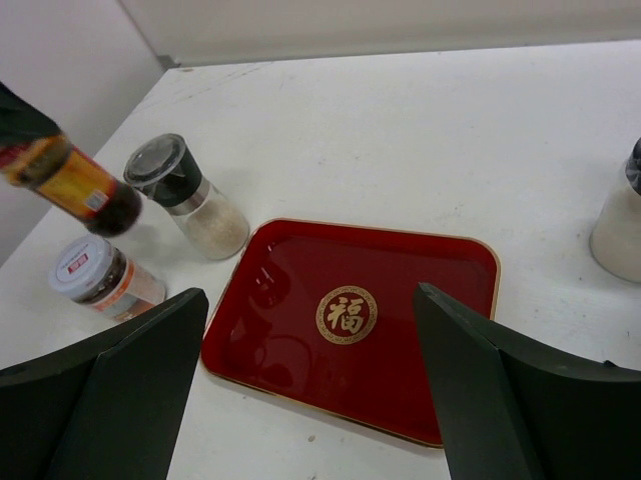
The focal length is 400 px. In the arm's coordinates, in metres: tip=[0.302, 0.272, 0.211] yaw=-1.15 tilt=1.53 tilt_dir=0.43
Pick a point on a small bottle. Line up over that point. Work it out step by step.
Small bottle: pixel (161, 169)
Where the gripper would land: (395, 415)
Gap right in the image ~ -0.152 m
Gap up in the image ~ 0.177 m
Image right, in the arm's axes = (cos(yaw), sin(yaw)) = (cos(-1.15), sin(-1.15)) = (0.408, -0.913)
Image up, in the arm's axes = (-sin(yaw), cos(yaw)) = (0.913, 0.408)
Move = gap right * image right + gap up * image up = -0.152 * (0.408, -0.913) + 0.177 * (0.913, 0.408) = (0.100, 0.211) m
Goal = tip + move = (0.302, 0.272) + (0.100, 0.211) = (0.402, 0.483) m
Length of the move = sqrt(0.100**2 + 0.211**2) = 0.233 m
Lined up before the move (within 0.02 m)? 0.233 >= 0.02, so no
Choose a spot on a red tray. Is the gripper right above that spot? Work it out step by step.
Red tray: pixel (312, 327)
Where the gripper would land: (395, 415)
Gap right in the image ~ -0.063 m
Gap up in the image ~ 0.079 m
Image right, in the arm's axes = (cos(yaw), sin(yaw)) = (cos(-1.15), sin(-1.15)) = (0.408, -0.913)
Image up, in the arm's axes = (-sin(yaw), cos(yaw)) = (0.913, 0.408)
Move = gap right * image right + gap up * image up = -0.063 * (0.408, -0.913) + 0.079 * (0.913, 0.408) = (0.046, 0.090) m
Goal = tip + move = (0.302, 0.272) + (0.046, 0.090) = (0.348, 0.362) m
Length of the move = sqrt(0.046**2 + 0.090**2) = 0.101 m
Lined up (within 0.02 m)? 0.101 >= 0.02, so no
